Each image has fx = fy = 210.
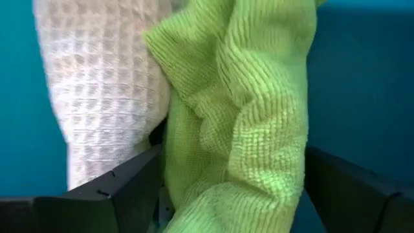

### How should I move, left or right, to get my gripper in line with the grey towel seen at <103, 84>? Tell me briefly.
left

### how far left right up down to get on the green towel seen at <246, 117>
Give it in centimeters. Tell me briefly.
Roughly 0.4 cm right and 2.9 cm up.

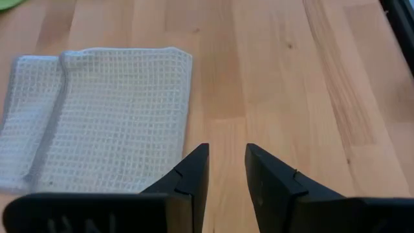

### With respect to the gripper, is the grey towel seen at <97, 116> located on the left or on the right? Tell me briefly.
Should be left.

